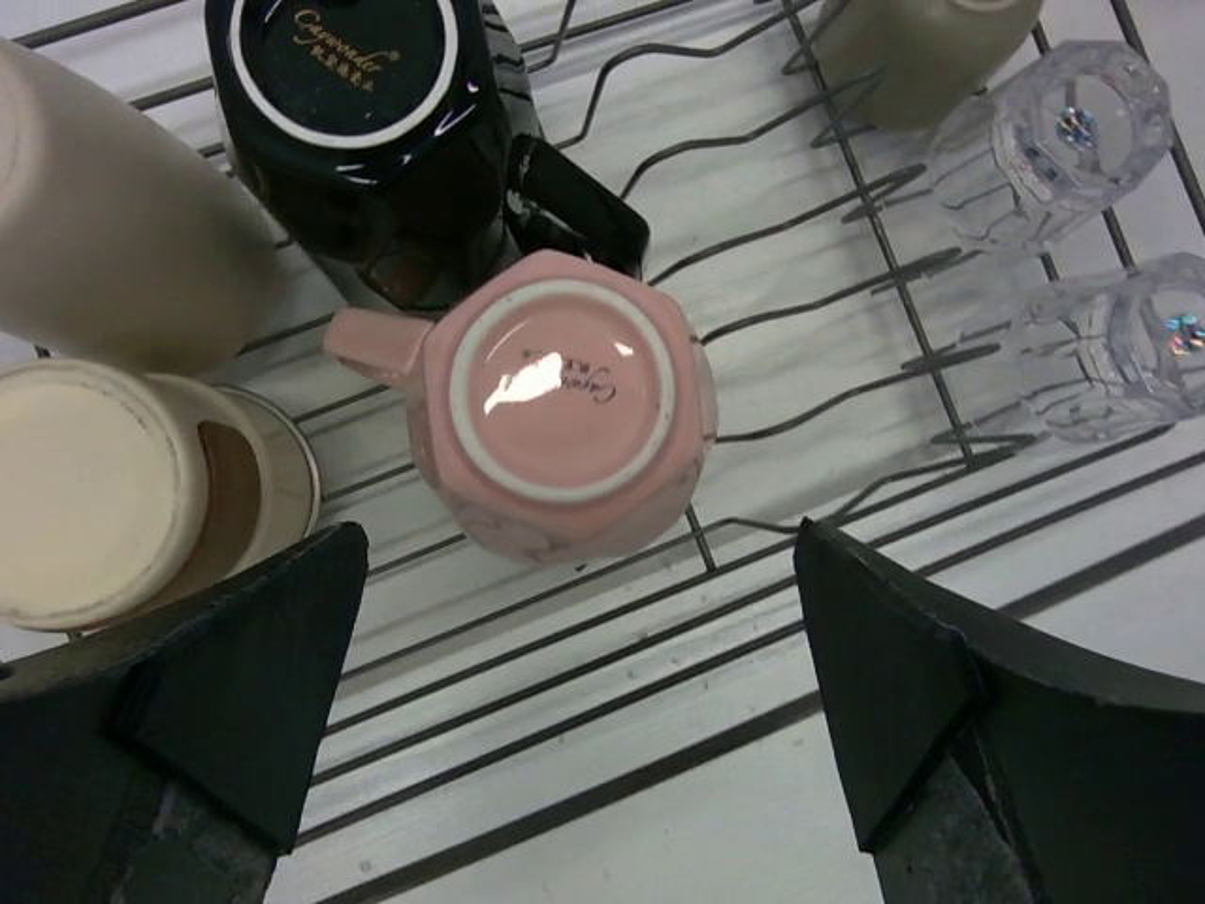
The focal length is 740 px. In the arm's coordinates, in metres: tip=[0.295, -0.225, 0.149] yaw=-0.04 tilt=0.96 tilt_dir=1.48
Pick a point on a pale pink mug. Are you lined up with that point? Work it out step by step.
Pale pink mug: at (563, 405)
Spot straight below the gripper: (570, 574)
Offset right in the picture ~ -0.002 m
Offset up in the picture ~ 0.036 m
Picture right, in the arm's axes = (cos(yaw), sin(yaw)) = (cos(-0.04), sin(-0.04)) = (0.999, -0.040)
Picture up, in the arm's axes = (-sin(yaw), cos(yaw)) = (0.040, 0.999)
Move = offset right * picture right + offset up * picture up = -0.002 * (0.999, -0.040) + 0.036 * (0.040, 0.999) = (-0.001, 0.036) m
New position = tip + move = (0.295, -0.225) + (-0.001, 0.036) = (0.294, -0.189) m
Length of the move = sqrt((-0.001)**2 + 0.036**2) = 0.036 m
Lined up (within 0.02 m)? 0.036 >= 0.02, so no
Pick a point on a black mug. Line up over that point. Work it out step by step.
Black mug: at (368, 115)
Spot straight below the gripper: (570, 574)
Offset right in the picture ~ -0.044 m
Offset up in the picture ~ 0.095 m
Picture right, in the arm's axes = (cos(yaw), sin(yaw)) = (cos(-0.04), sin(-0.04)) = (0.999, -0.040)
Picture up, in the arm's axes = (-sin(yaw), cos(yaw)) = (0.040, 0.999)
Move = offset right * picture right + offset up * picture up = -0.044 * (0.999, -0.040) + 0.095 * (0.040, 0.999) = (-0.040, 0.097) m
New position = tip + move = (0.295, -0.225) + (-0.040, 0.097) = (0.255, -0.128) m
Length of the move = sqrt((-0.040)**2 + 0.097**2) = 0.105 m
Lined up already (within 0.02 m)? 0.105 >= 0.02, so no
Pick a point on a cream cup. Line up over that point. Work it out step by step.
Cream cup: at (104, 494)
Spot straight below the gripper: (570, 574)
Offset right in the picture ~ -0.109 m
Offset up in the picture ~ 0.018 m
Picture right, in the arm's axes = (cos(yaw), sin(yaw)) = (cos(-0.04), sin(-0.04)) = (0.999, -0.040)
Picture up, in the arm's axes = (-sin(yaw), cos(yaw)) = (0.040, 0.999)
Move = offset right * picture right + offset up * picture up = -0.109 * (0.999, -0.040) + 0.018 * (0.040, 0.999) = (-0.108, 0.022) m
New position = tip + move = (0.295, -0.225) + (-0.108, 0.022) = (0.187, -0.203) m
Length of the move = sqrt((-0.108)**2 + 0.022**2) = 0.110 m
Lined up already (within 0.02 m)? 0.110 >= 0.02, so no
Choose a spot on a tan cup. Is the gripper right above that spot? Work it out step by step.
Tan cup: at (113, 208)
Spot straight below the gripper: (570, 574)
Offset right in the picture ~ -0.108 m
Offset up in the picture ~ 0.085 m
Picture right, in the arm's axes = (cos(yaw), sin(yaw)) = (cos(-0.04), sin(-0.04)) = (0.999, -0.040)
Picture up, in the arm's axes = (-sin(yaw), cos(yaw)) = (0.040, 0.999)
Move = offset right * picture right + offset up * picture up = -0.108 * (0.999, -0.040) + 0.085 * (0.040, 0.999) = (-0.104, 0.089) m
New position = tip + move = (0.295, -0.225) + (-0.104, 0.089) = (0.191, -0.136) m
Length of the move = sqrt((-0.104)**2 + 0.089**2) = 0.137 m
Lined up (within 0.02 m)? 0.137 >= 0.02, so no
